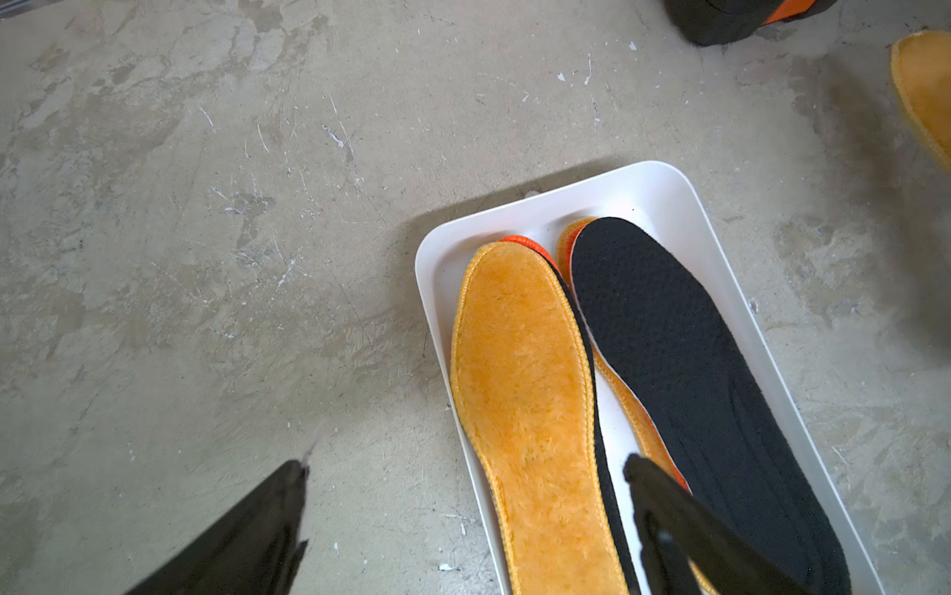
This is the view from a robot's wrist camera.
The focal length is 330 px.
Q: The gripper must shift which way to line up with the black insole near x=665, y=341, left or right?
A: right
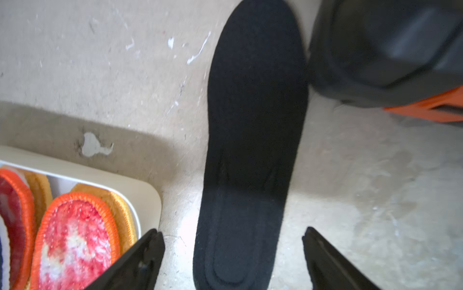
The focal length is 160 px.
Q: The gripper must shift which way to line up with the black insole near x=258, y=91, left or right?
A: right
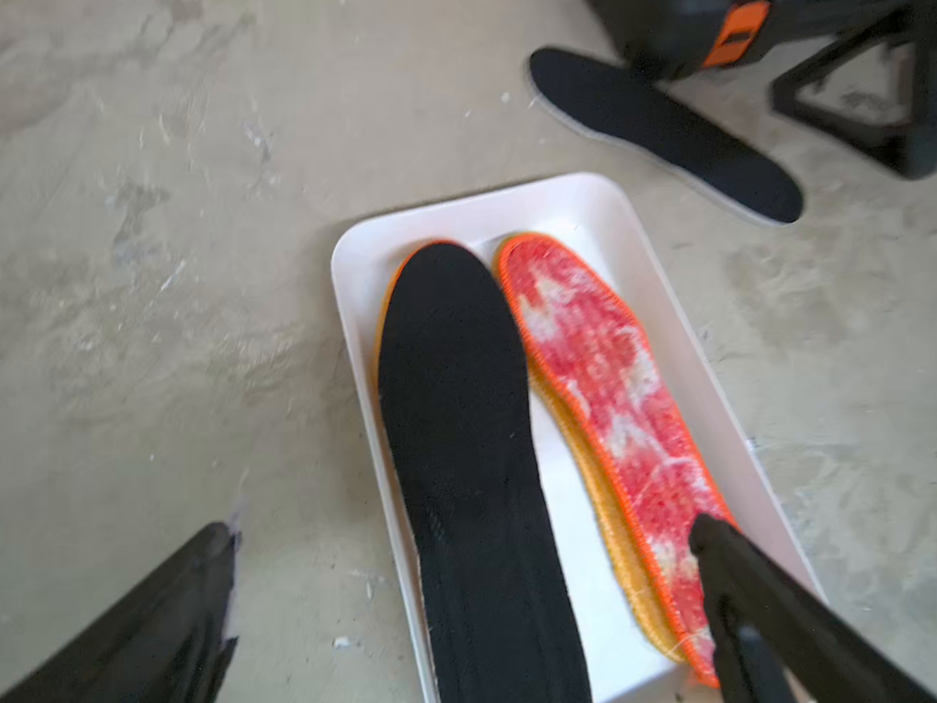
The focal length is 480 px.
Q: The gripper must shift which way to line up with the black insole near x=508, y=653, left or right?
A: right
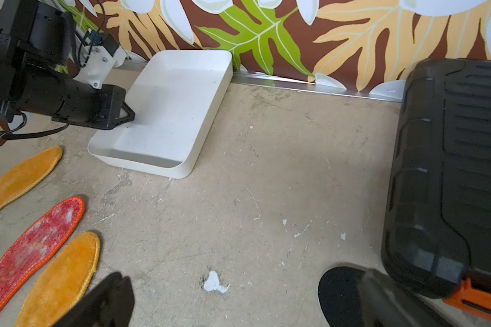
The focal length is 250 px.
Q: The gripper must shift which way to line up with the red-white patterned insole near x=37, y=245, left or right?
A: left
